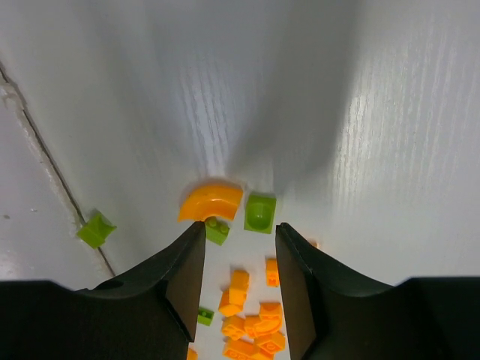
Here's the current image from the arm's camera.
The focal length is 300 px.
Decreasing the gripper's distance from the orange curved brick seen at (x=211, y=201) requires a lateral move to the left.
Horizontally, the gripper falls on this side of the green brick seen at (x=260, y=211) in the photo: left
